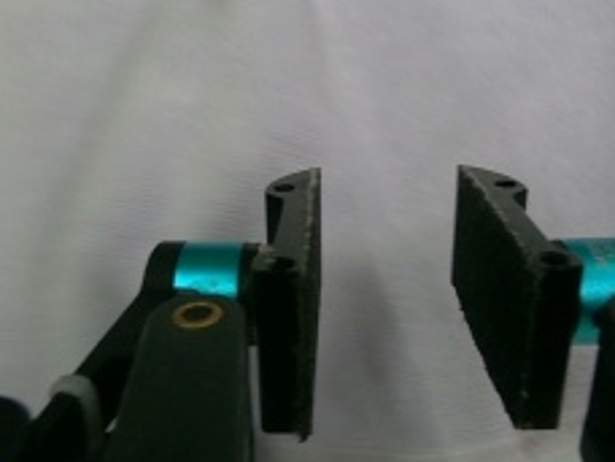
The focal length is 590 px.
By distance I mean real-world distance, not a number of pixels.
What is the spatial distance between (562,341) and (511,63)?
0.113 m

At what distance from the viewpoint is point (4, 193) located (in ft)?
0.565

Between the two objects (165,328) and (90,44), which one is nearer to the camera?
(165,328)

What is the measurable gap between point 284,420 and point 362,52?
12.5 centimetres

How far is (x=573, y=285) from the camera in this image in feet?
0.239

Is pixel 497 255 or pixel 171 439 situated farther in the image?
pixel 497 255

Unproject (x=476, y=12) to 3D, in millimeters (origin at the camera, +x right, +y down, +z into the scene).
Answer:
(51, -66, 172)

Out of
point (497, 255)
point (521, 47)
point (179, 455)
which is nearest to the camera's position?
point (179, 455)

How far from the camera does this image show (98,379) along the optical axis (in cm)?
6.9

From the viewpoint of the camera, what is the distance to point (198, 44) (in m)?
0.178

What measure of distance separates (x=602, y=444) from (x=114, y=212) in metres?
0.135

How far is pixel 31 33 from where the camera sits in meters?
0.185

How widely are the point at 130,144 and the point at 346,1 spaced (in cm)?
8.0

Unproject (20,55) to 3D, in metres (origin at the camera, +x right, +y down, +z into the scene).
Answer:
(-0.090, -0.055, 0.183)

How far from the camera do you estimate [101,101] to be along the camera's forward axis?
0.178m

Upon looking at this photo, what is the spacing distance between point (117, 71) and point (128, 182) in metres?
0.038

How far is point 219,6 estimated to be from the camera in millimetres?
181

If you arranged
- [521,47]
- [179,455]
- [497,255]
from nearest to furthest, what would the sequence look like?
[179,455] → [497,255] → [521,47]

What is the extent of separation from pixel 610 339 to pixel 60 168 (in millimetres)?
154

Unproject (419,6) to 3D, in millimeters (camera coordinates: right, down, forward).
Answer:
(35, -69, 176)

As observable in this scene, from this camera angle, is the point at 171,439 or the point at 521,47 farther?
the point at 521,47

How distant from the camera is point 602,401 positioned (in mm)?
69

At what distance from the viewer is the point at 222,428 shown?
5.4 cm
